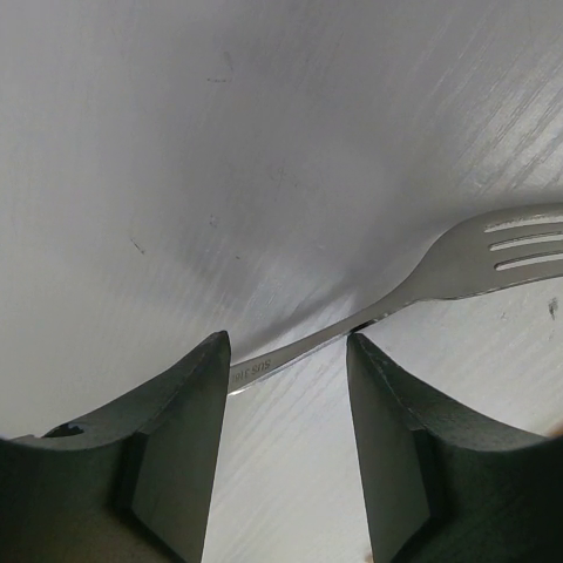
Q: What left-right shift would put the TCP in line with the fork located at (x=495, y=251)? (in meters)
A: 0.058 meters right, approximately.
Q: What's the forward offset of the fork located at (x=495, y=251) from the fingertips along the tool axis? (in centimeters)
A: About 0.7 centimeters, forward only.
